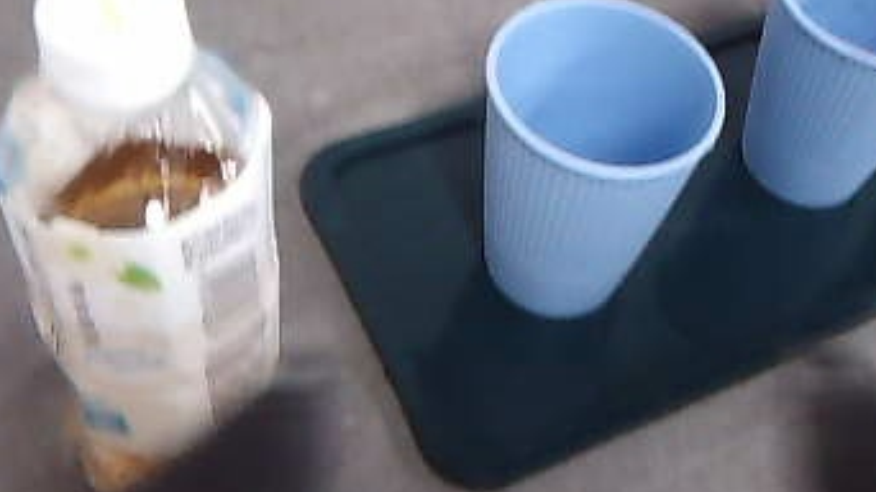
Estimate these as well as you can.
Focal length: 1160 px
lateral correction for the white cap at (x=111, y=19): left
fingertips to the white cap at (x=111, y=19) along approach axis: 15.7 centimeters
